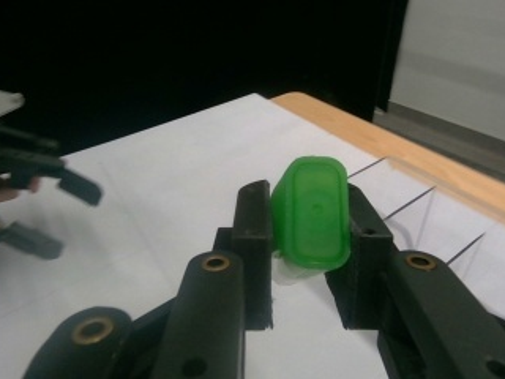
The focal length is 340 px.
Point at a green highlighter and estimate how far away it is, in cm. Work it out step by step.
Position in the image: (310, 196)
Edge pixels: (307, 156), (313, 268)
Size in pixels = sqrt((313 - 307)**2 + (268 - 156)**2) = 112 px
Real size ~ 2.8 cm
Distance = focal length * real size / size in pixels = 340 * 2.8 / 112 = 8.5 cm
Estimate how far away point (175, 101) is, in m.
0.916
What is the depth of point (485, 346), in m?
0.050
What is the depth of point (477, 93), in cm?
151.6
